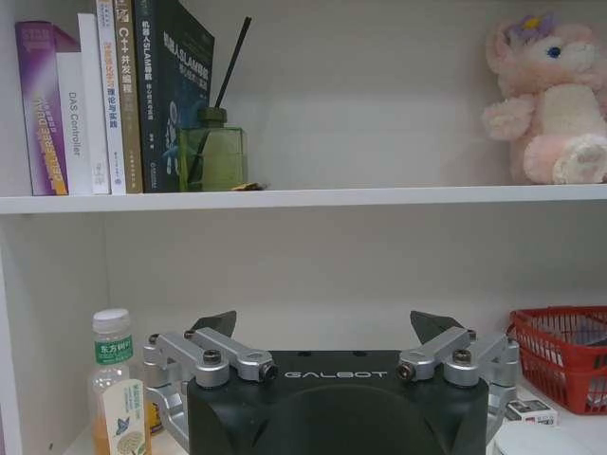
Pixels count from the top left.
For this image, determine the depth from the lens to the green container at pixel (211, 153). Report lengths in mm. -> About 518mm.
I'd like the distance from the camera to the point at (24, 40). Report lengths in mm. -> About 436mm.
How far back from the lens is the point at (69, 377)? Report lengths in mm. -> About 525mm.
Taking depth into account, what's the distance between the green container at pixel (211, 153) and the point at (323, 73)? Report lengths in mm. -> About 259mm.
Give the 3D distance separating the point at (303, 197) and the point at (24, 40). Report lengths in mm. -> About 377mm.
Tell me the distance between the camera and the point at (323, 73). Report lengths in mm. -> About 637mm.
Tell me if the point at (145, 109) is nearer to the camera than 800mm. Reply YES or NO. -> YES.
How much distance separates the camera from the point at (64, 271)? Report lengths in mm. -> About 521mm.
